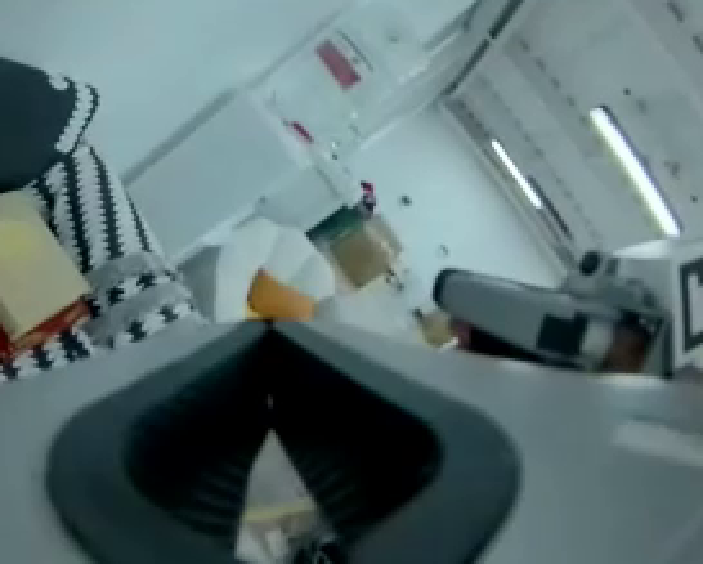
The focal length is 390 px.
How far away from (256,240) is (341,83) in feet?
3.189

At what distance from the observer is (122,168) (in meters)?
1.008

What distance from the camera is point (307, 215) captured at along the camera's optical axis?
7.055 feet

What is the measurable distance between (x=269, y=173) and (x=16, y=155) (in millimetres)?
670

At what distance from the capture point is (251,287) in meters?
1.778

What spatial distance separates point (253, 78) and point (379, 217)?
13.553 feet

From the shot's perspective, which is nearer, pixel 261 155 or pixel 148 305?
pixel 148 305

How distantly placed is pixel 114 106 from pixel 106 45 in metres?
0.216

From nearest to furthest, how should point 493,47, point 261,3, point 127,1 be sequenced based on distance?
point 127,1
point 261,3
point 493,47

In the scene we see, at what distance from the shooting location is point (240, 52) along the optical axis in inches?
34.33

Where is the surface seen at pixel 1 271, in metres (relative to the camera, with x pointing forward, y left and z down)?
(0.468, 0.529, 0.028)

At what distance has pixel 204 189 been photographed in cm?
107.4

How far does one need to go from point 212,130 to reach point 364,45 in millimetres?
518

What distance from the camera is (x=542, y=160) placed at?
5.522 meters

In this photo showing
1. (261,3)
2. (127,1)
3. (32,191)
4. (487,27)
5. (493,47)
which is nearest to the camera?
(127,1)

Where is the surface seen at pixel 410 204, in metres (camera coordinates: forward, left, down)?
(6.923, -1.060, -1.307)

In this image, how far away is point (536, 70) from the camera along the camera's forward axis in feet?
11.719

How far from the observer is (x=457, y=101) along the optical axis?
20.205 ft

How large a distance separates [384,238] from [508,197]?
3164mm

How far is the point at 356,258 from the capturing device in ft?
15.339

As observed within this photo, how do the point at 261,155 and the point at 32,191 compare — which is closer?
the point at 32,191

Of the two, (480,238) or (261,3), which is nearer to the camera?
(261,3)

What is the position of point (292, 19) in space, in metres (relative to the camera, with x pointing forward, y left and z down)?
(0.883, 0.134, -0.702)
